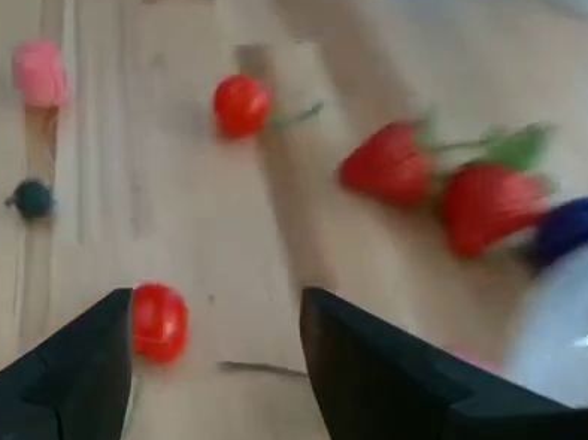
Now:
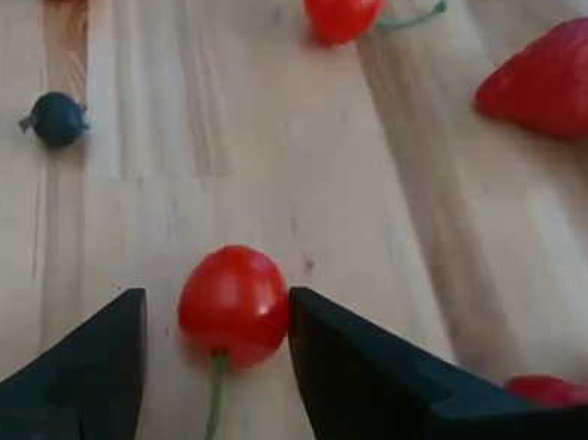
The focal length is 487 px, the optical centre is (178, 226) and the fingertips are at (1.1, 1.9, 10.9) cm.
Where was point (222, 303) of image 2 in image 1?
[141, 322]
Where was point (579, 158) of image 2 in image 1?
[410, 220]
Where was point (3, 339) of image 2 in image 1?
out of view
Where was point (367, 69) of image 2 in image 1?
[264, 154]
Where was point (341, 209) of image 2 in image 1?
[235, 258]
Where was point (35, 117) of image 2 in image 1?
[16, 196]
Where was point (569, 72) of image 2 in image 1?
[388, 160]
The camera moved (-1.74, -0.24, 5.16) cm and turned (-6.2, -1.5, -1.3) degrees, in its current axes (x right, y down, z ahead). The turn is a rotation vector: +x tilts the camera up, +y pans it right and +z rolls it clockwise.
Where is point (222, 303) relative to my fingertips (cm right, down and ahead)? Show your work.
In image 1: (141, 322)
Lens distortion: small
Without the rotation = (141, 322) rotated by (6.2, 1.5, 1.3) degrees = (153, 267)
Shift in x = 153 - 222 = -69 px
Pixels from centre = 153 - 178 = -25 px
Depth = (focal length * move right - pixels from centre * move ahead) / shift = (487 * (-1.74) - (-25) * 5.16) / (-69) = (-847.38 - (-129)) / (-69) = -718.38 / (-69) = 10.4 cm
Right of the camera = (x - centre x) * depth / focal length = (222 - 178) * 10.4 / 487 = 0.9 cm
Down from the camera = (y - centre y) * depth / focal length = (303 - 226) * 10.4 / 487 = 1.6 cm
Offset = (right, down, depth) - fingertips = (0.9, 1.6, 10.4) - (1.1, 1.9, 10.9) = (-0.2, -0.3, -0.5) cm
If I closed now, would that point be between the fingertips? yes
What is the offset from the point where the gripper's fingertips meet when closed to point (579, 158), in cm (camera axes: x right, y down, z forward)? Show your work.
In image 1: (410, 220)
Lens distortion: small
Without the rotation = (410, 220) rotated by (6.2, 1.5, 1.3) degrees = (428, 172)
Shift in x = 428 - 579 = -151 px
Pixels from centre = 428 - 178 = 250 px
Depth = (focal length * move right - pixels from centre * move ahead) / shift = (487 * (-1.74) - 250 * 5.16) / (-151) = (-847.38 - 1290) / (-151) = -2137.38 / (-151) = 14.2 cm
Right of the camera ≈ 11.9 cm
Down from the camera ≈ -2.0 cm
Offset = (right, down, depth) - fingertips = (11.9, -2.0, 14.2) - (1.1, 1.9, 10.9) = (10.8, -3.9, 3.3) cm
If I closed now, would that point be between the fingertips? no
